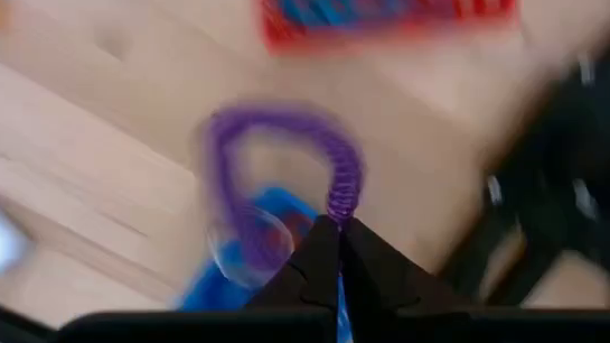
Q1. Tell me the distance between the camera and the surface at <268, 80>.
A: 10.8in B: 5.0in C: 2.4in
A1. A

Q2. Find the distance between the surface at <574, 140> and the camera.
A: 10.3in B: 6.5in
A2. A

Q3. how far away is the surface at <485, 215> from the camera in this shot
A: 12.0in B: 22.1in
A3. A

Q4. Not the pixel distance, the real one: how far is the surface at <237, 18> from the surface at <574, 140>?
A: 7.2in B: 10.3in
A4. B

